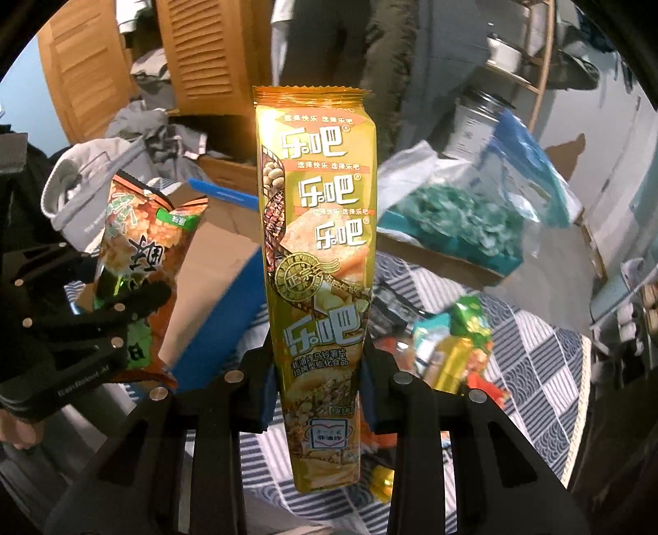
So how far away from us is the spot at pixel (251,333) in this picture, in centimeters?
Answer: around 34.8 cm
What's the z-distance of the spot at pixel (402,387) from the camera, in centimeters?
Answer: around 7.1 cm
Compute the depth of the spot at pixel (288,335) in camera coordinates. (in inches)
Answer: around 3.4 in
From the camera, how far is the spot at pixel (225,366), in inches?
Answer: around 12.5 in
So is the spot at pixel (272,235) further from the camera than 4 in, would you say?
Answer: no
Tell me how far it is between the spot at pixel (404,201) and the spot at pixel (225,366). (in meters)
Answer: around 0.431 m
